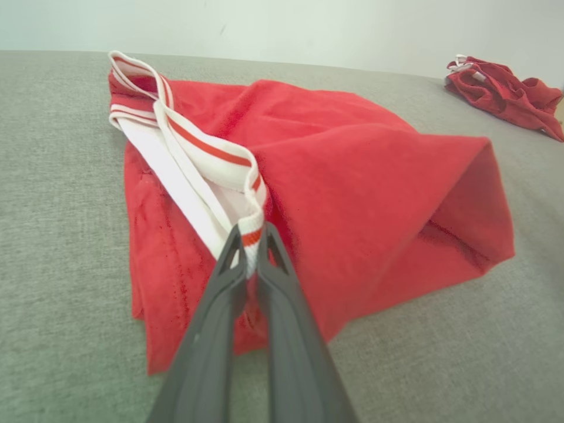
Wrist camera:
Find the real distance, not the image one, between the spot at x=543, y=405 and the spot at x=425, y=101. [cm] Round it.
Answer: around 35 cm
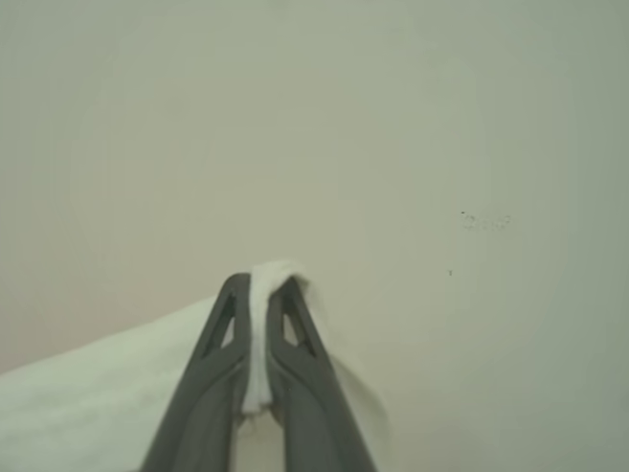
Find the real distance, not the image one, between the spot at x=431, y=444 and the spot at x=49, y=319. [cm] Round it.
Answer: around 20 cm
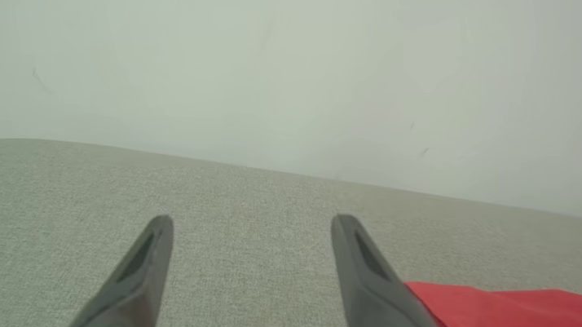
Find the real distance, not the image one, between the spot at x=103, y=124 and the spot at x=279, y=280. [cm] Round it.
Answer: around 45 cm
